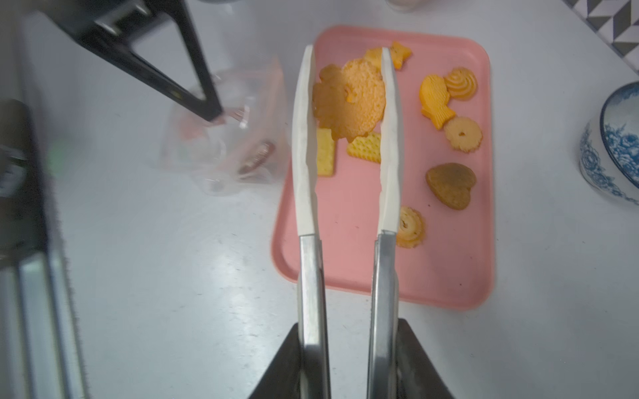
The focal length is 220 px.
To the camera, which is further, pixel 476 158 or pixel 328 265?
pixel 476 158

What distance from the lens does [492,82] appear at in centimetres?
29.5

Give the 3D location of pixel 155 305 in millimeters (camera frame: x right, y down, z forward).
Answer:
(-181, 92, 226)

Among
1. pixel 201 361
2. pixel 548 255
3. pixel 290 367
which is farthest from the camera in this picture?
pixel 548 255

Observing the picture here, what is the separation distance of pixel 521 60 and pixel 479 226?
0.244m

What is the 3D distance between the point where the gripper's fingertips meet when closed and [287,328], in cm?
14.1

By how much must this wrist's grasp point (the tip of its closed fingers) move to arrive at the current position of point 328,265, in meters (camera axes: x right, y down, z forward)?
(-0.006, 0.004, 0.131)

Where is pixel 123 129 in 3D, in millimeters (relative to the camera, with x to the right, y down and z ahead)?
(-265, -92, 280)

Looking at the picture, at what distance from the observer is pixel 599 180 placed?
8.73 inches

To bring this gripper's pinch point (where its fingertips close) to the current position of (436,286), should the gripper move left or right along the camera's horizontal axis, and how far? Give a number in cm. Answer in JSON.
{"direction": "right", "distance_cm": 9.9}

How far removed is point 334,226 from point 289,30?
0.278 meters

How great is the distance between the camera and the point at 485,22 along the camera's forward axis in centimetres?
32.6

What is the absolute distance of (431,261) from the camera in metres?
0.226

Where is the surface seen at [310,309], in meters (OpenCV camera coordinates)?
(-0.008, 0.032, 0.074)

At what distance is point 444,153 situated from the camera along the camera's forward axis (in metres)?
0.263

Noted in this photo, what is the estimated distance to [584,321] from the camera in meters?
0.214

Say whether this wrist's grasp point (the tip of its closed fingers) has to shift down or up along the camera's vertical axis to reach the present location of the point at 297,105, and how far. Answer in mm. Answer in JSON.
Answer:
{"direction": "up", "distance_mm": 94}

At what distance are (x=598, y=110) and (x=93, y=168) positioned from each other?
63.1cm

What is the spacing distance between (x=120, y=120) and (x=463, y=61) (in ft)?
1.487

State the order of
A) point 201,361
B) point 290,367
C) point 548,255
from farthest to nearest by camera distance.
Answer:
point 548,255
point 201,361
point 290,367

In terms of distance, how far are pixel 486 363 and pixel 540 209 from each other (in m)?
0.165

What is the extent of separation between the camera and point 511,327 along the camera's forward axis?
213 millimetres

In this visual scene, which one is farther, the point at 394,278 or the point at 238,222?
the point at 238,222

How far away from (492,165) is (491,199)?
40 mm

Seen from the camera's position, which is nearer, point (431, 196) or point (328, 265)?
point (328, 265)

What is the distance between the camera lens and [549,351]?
0.679 feet

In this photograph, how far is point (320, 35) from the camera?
12.27 inches
